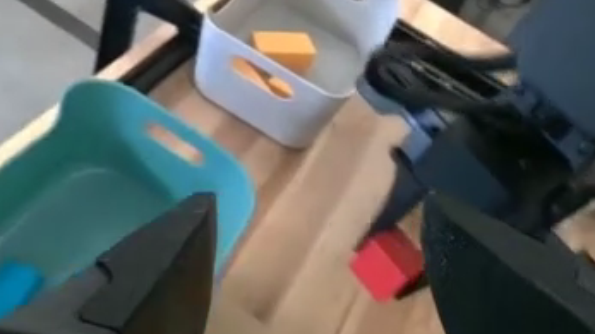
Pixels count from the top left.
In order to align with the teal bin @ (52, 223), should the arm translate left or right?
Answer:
left
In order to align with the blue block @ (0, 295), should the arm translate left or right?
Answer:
left
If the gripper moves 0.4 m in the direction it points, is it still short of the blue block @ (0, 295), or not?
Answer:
no
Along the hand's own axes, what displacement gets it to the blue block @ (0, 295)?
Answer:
16.7 cm left, 14.1 cm down, 16.3 cm forward
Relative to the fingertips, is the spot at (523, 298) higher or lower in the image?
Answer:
lower
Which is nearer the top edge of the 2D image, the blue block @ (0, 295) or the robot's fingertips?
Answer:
the robot's fingertips
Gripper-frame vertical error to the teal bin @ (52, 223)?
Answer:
12.9 cm down
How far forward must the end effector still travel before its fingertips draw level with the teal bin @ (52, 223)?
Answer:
22.2 cm
